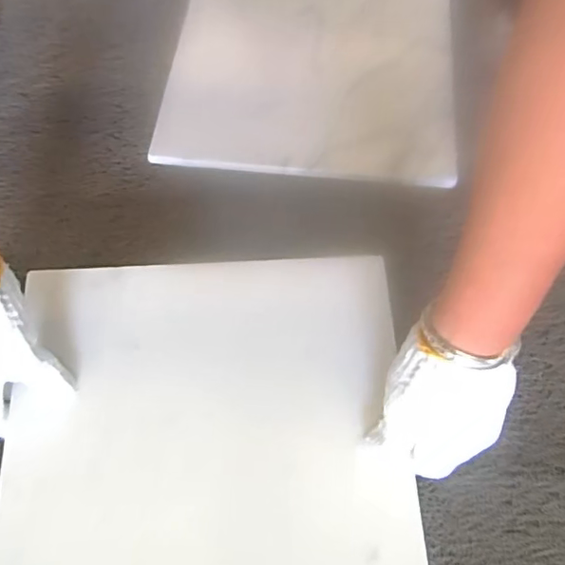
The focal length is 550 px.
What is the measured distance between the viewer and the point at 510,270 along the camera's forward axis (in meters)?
0.29

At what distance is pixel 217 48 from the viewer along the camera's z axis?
642 mm

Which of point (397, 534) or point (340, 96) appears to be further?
point (340, 96)

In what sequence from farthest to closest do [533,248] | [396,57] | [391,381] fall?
[396,57] → [391,381] → [533,248]

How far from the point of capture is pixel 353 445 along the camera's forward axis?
40.5 centimetres

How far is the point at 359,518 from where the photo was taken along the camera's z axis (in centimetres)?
38.5

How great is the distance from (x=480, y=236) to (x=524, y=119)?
6.0 centimetres

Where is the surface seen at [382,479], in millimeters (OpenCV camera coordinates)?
(70, 140, 394)

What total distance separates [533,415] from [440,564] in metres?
0.14

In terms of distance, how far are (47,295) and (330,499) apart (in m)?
0.27

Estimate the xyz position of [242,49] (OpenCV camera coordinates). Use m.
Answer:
(-0.047, -0.264, 0.644)

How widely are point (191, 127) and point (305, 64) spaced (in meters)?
0.15

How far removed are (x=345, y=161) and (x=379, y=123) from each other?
60mm

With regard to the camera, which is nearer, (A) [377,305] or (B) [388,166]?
(A) [377,305]

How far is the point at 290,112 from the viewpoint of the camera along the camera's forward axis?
0.59m

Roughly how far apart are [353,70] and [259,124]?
116 millimetres

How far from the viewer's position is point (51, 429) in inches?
15.84

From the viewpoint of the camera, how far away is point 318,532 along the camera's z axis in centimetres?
38.2

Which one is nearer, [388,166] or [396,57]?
[388,166]

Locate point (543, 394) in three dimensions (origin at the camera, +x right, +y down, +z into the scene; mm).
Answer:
(203, 88, 448)

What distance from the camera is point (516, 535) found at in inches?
15.55

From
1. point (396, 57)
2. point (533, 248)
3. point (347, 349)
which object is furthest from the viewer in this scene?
point (396, 57)

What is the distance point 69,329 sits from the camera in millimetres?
433
